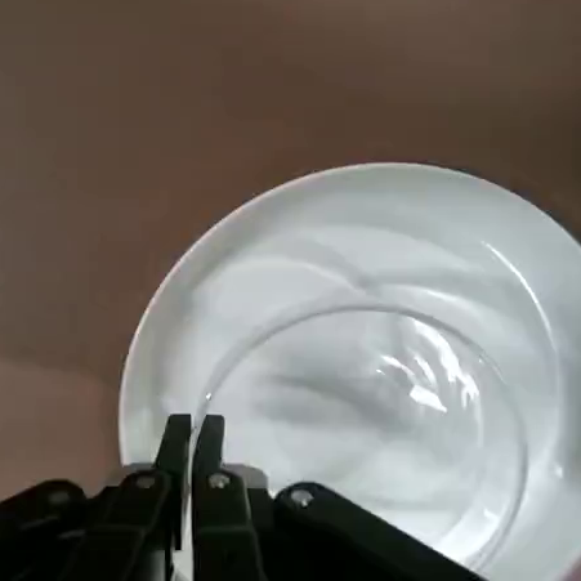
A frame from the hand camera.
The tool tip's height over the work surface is 3.7 cm.
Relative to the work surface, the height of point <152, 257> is 0.0 cm.
